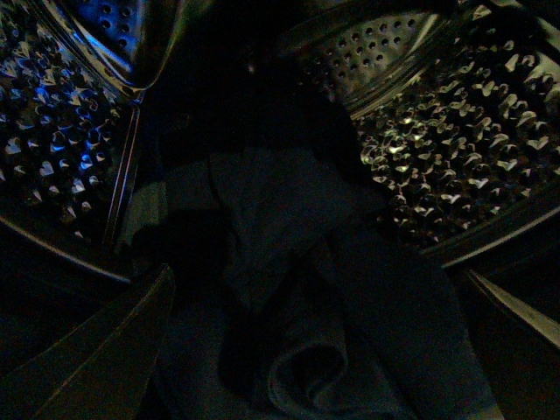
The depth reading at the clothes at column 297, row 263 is 25 cm.
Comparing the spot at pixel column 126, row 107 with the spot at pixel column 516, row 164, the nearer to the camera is the spot at pixel column 516, row 164.
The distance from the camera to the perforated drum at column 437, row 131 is 43 cm.
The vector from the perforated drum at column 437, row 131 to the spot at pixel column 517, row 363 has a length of 40 cm.
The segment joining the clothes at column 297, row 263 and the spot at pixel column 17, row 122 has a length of 25 cm.
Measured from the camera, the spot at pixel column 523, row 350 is 8 cm away.
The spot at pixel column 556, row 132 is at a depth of 32 cm.
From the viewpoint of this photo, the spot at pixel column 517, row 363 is 8 cm away.
